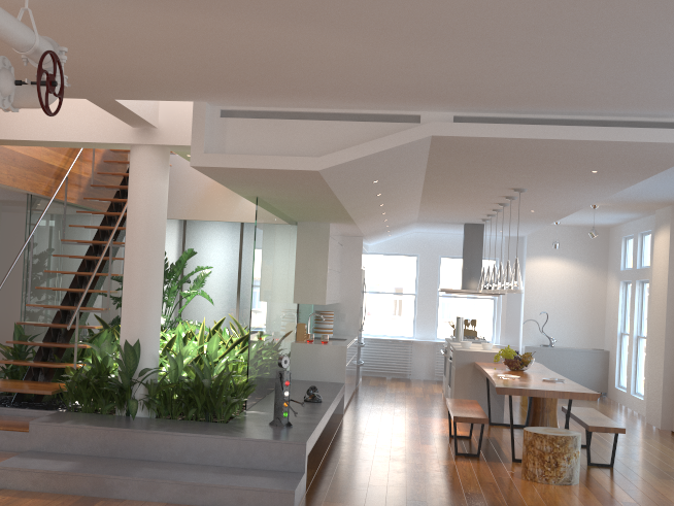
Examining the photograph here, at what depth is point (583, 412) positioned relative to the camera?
9212 mm

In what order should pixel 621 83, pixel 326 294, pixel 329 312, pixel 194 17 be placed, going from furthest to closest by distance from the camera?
pixel 329 312, pixel 326 294, pixel 621 83, pixel 194 17

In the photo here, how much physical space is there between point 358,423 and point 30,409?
4.05 meters

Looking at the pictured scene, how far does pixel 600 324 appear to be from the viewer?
15138mm

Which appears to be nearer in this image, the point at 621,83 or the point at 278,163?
the point at 621,83

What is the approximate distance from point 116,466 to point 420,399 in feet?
23.3

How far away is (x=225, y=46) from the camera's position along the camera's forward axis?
4.73 m

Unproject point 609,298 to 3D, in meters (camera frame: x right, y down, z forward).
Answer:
(4.36, 0.73, 14.93)

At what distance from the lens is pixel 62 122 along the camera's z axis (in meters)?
7.41

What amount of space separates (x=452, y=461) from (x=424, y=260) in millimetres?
7917

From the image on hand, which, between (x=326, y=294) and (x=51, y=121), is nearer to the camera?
(x=51, y=121)

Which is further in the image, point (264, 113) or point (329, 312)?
point (329, 312)

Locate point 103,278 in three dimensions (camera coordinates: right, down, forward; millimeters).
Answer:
(-2382, 262, 9201)

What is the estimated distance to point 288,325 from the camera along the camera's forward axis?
419 inches

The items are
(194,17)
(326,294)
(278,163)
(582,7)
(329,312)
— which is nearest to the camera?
(582,7)

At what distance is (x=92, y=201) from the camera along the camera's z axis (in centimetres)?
1050

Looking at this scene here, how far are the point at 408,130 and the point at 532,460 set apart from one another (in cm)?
310

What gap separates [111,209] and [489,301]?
7.92 metres

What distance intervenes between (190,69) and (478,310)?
447 inches

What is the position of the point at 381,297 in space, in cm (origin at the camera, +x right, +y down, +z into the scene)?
(78, 78, 1606)

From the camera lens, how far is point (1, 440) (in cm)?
671

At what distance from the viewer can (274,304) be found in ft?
31.0

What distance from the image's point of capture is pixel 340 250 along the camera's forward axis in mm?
12891
